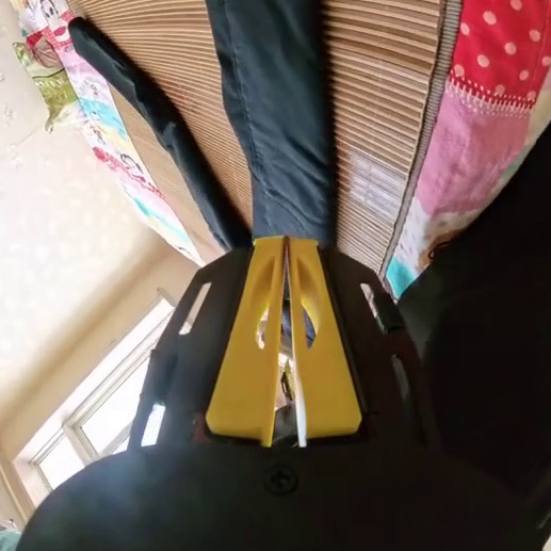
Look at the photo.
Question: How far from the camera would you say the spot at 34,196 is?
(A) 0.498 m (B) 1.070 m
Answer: B

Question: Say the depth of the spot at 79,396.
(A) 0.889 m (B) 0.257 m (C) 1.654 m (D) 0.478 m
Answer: C

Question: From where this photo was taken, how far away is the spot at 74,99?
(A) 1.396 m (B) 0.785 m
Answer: B

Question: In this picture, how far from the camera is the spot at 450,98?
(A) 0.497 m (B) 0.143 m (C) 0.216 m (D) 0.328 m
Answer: B

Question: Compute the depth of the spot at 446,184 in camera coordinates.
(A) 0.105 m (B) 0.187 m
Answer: B

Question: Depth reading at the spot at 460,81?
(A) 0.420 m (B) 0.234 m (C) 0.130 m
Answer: C

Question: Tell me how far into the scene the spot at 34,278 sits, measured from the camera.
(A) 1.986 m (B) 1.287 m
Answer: B

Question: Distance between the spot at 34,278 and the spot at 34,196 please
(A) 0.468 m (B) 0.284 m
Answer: A

